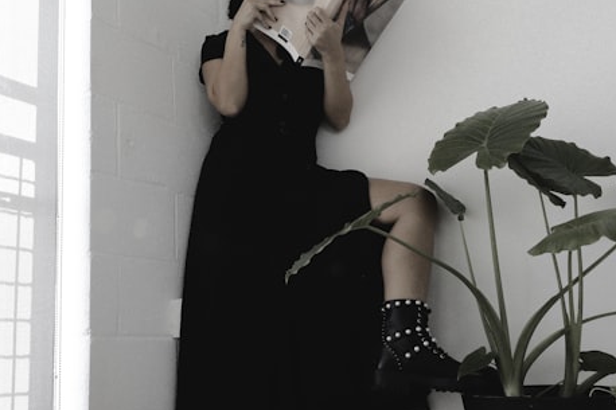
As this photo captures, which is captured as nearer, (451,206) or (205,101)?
(451,206)

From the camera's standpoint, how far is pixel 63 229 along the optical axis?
1.41m

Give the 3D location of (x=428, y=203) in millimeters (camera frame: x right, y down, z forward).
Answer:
(272, 2, 1464)

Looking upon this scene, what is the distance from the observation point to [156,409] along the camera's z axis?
4.80 ft

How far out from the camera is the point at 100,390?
1324mm

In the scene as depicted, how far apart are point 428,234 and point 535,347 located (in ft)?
1.10

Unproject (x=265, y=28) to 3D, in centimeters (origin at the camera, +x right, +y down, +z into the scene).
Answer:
(-11, -44, 165)

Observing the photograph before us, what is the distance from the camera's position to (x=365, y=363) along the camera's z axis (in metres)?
1.49

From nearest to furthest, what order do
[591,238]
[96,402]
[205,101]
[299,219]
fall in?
1. [591,238]
2. [96,402]
3. [299,219]
4. [205,101]

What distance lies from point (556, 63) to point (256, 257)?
826 mm

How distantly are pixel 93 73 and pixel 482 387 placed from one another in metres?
1.10

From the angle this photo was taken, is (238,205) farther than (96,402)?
Yes

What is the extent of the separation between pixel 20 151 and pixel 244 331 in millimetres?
656

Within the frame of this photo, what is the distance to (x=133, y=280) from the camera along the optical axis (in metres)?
1.47

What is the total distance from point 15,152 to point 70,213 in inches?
7.0

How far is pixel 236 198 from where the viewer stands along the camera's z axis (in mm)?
1581

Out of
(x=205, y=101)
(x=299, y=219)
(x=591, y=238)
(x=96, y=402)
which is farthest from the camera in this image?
(x=205, y=101)

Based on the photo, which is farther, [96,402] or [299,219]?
[299,219]

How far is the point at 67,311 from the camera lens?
4.48 feet

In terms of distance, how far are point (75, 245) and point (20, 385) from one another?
33cm

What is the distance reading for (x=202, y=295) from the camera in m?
1.54

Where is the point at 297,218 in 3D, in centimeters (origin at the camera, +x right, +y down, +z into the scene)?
(-3, 4, 155)

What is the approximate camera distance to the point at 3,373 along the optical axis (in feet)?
4.00
